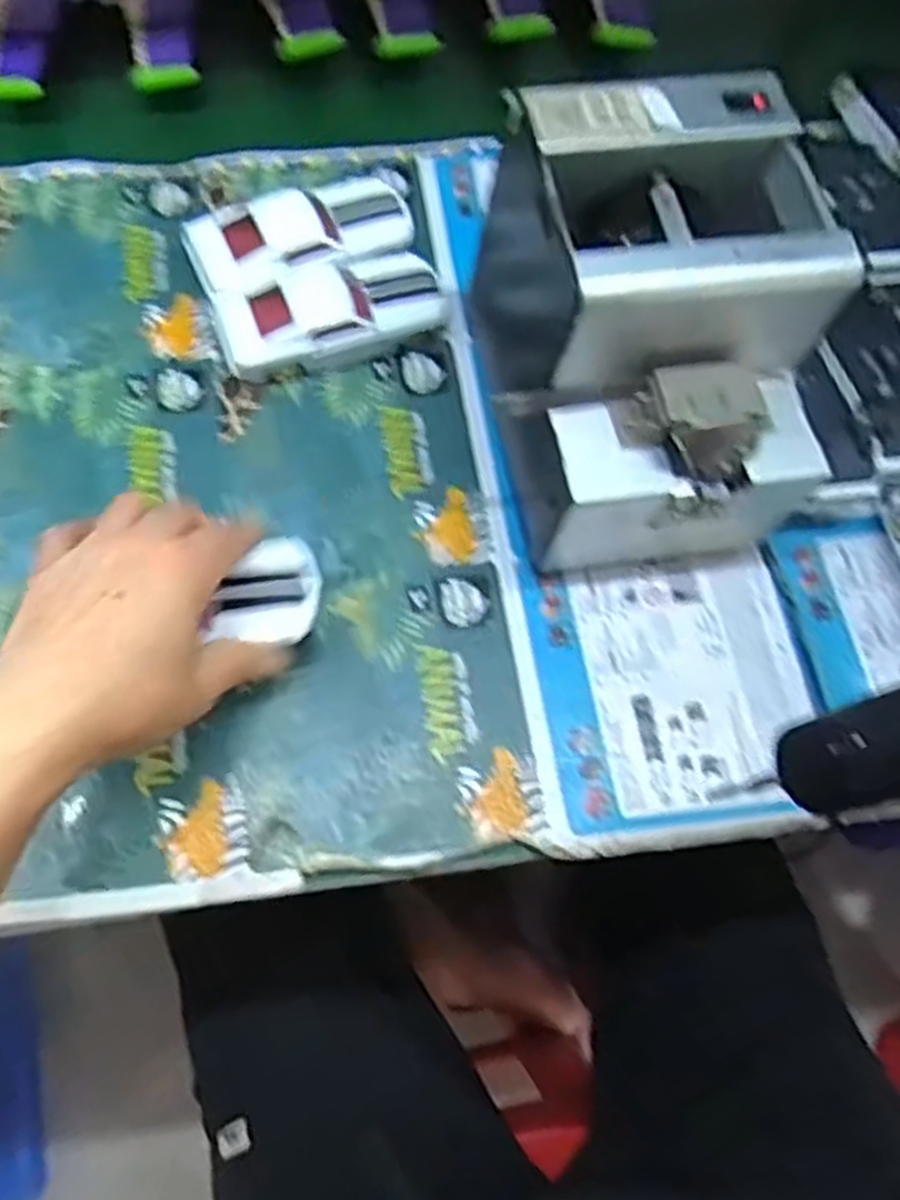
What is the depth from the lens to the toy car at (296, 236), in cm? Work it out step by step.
Edges: (191, 261), (407, 202)
Real size across the line of sight ≈ 13.3 cm
Size in pixels = sqrt((407 - 191)^2 + (261 - 202)^2) = 224 px
Focal length ≈ 870 px
Depth = focal length * real size / size in pixels = 870 * 13.3 / 224 = 51.7 cm
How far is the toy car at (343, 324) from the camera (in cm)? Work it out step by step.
Edges: (217, 333), (443, 291)
Real size across the line of sight ≈ 13.1 cm
Size in pixels = sqrt((443 - 217)^2 + (333 - 291)^2) = 230 px
Depth = focal length * real size / size in pixels = 870 * 13.1 / 230 = 49.6 cm
